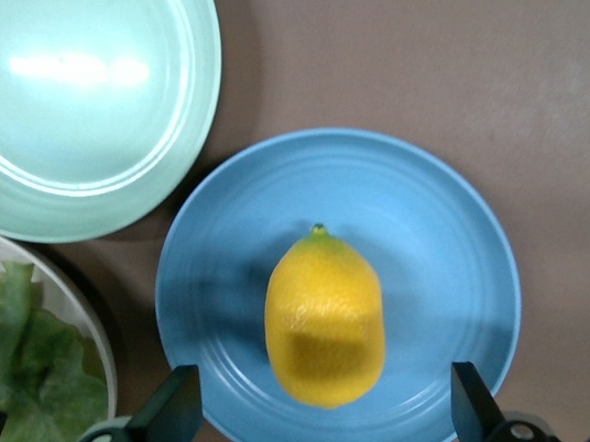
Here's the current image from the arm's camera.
Give me the range from the camera to the round blue plate at (x=440, y=234). Give it in cm. Format: JSON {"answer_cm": 23.6}
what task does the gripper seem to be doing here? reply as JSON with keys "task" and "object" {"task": "picking up or placing a piece of fruit", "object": "lemon"}
Actual length of the small oval yellow lemon at (x=325, y=317), please. Give it in cm. Format: JSON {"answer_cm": 8.8}
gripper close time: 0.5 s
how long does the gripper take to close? The gripper takes 0.5 s to close.
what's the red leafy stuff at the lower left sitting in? It's green, in a white dish.
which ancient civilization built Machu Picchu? Machu Picchu was built by the Inca.
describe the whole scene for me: A yellow lemon sits on a blue plate on a brownish surface, with two dark gripper fingers at the bottom edge. A shiny mint-green plate is at the upper left, partly out of frame. Below it, a white dish holding something green and leafy is cut off by the left edge.
How wide must the gripper open to fit around the small oval yellow lemon at (x=325, y=317) (cm)? Format: JSON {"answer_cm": 5.6}
